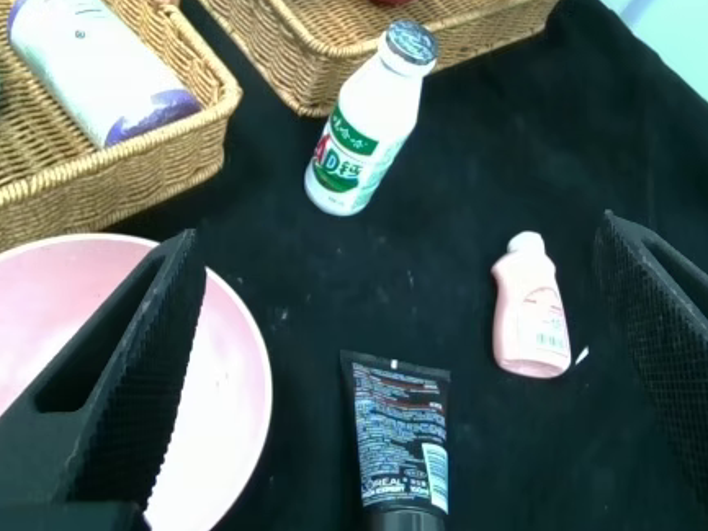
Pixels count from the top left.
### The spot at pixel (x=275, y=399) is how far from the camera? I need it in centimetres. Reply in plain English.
Close to 30.6 centimeters.

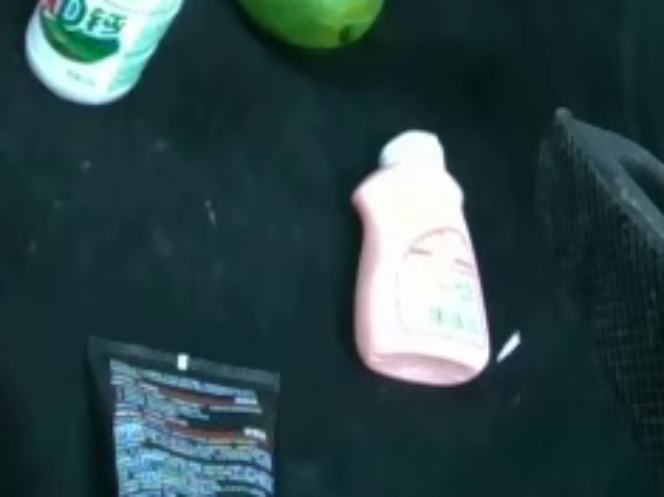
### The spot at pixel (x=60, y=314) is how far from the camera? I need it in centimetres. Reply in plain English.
Close to 32.0 centimeters.

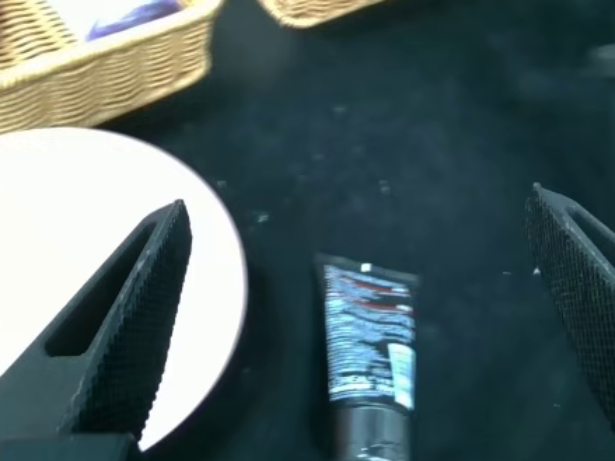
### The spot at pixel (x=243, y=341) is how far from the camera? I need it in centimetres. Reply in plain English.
Close to 26.5 centimeters.

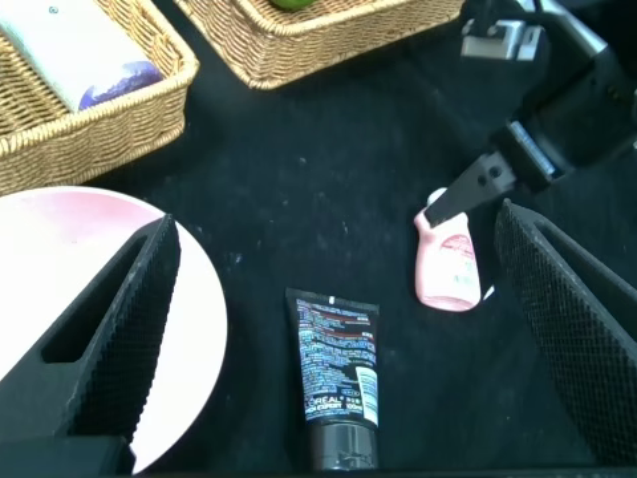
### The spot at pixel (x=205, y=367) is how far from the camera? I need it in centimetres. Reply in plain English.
Close to 22.3 centimeters.

